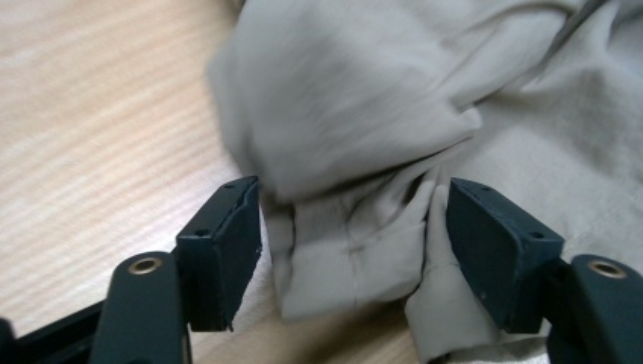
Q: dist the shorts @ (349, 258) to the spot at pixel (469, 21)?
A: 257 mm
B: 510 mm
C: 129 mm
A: C
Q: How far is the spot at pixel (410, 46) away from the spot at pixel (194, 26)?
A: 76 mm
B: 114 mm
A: B
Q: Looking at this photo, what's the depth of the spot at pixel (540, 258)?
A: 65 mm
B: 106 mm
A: A
